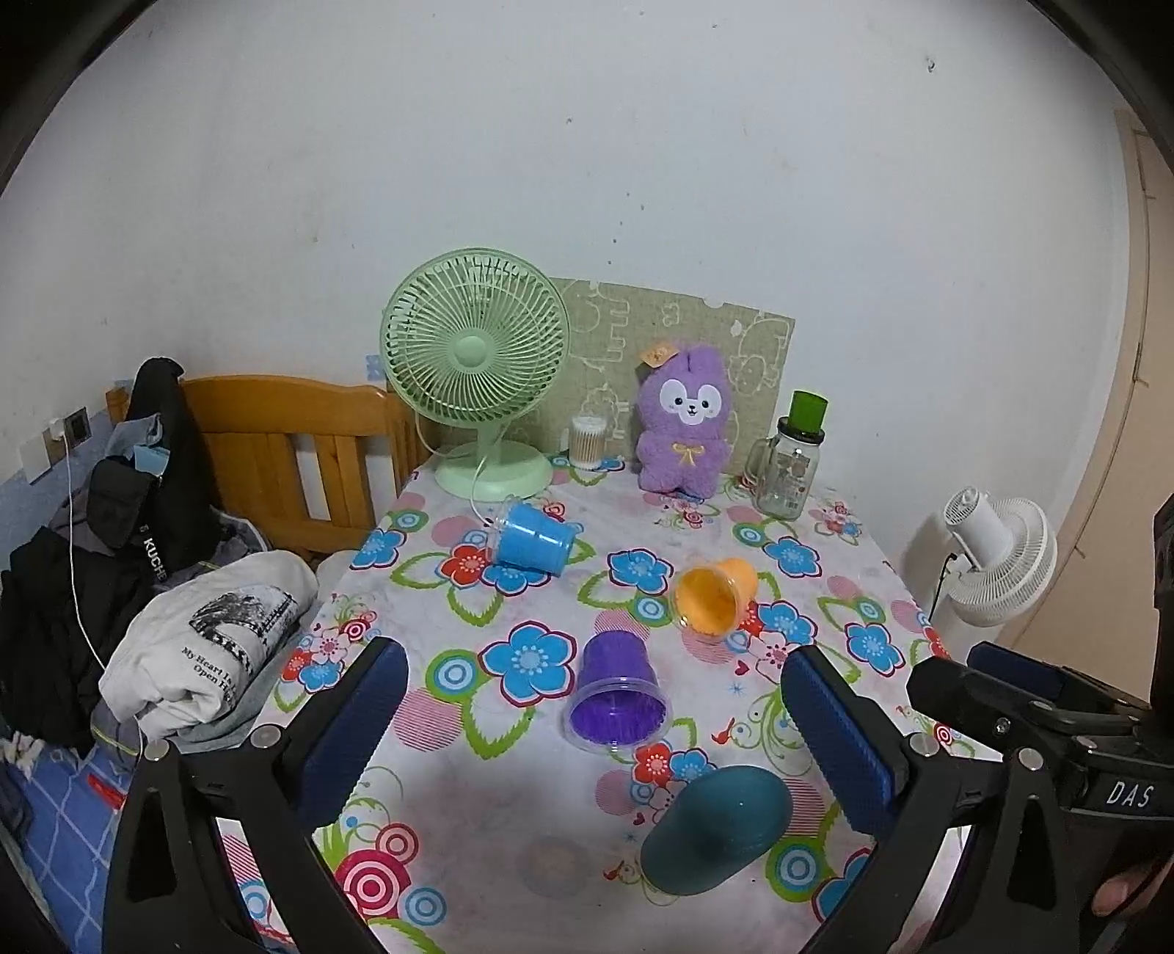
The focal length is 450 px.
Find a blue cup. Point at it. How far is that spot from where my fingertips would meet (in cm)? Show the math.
Where the fingertips would meet: pixel (590, 629), depth ~ 13.1 cm
Blue cup: pixel (532, 537), depth ~ 45.6 cm
Forward = object depth - fingertip depth = 45.6 - 13.1 = 32.5 cm
Right of the fingertips ~ -6.0 cm
Down from the fingertips ~ -0.9 cm
Straight-line distance = sqrt(forward**2 + right**2 + down**2) = sqrt(32.5**2 + (-6.0)**2 + (-0.9)**2) = 33.1 cm
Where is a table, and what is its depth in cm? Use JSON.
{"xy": [866, 558], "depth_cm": 57.0}
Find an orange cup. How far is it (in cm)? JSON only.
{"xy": [713, 596], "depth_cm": 44.1}
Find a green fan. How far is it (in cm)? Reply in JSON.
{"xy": [477, 374], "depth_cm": 47.0}
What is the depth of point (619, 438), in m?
0.740
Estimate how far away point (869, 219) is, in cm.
52.0
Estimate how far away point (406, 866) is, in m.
0.207
